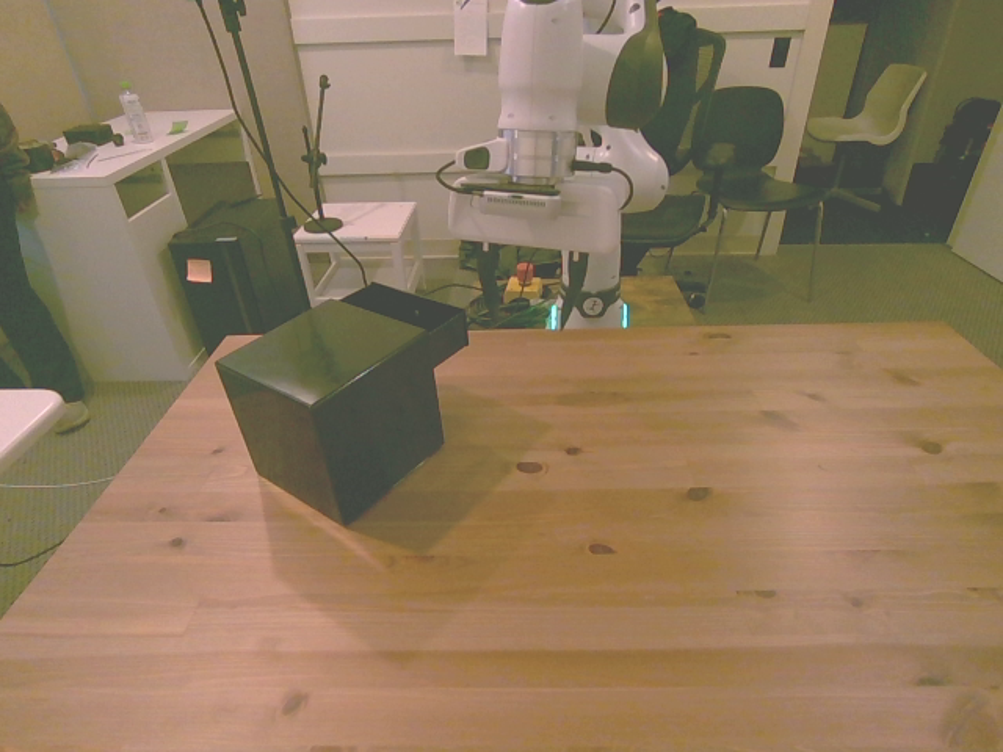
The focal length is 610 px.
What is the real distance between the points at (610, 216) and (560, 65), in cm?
15.6
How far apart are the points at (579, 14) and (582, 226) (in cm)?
20.1
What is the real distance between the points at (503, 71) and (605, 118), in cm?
13.7
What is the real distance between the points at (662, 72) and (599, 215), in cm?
16.9
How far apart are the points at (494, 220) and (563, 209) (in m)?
0.081
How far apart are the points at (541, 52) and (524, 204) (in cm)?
15.2
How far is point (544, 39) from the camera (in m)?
0.585
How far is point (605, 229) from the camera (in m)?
0.657
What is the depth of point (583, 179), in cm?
65.8
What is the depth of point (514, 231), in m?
0.692
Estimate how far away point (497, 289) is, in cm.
74.4
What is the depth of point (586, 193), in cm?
64.9
